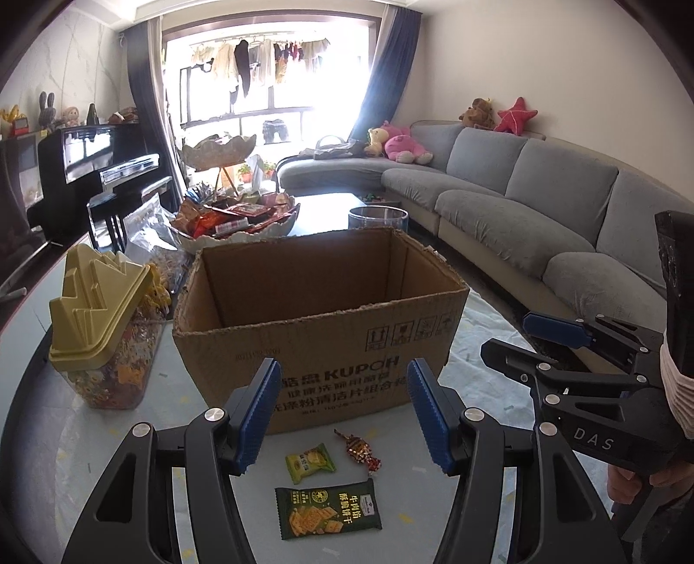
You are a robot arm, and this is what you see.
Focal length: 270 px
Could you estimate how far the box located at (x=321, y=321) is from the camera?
17.1 cm
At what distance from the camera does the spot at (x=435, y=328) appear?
21.0 cm
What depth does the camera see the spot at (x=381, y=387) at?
23.8 cm
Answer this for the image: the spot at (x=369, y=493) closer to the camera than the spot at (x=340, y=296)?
Yes
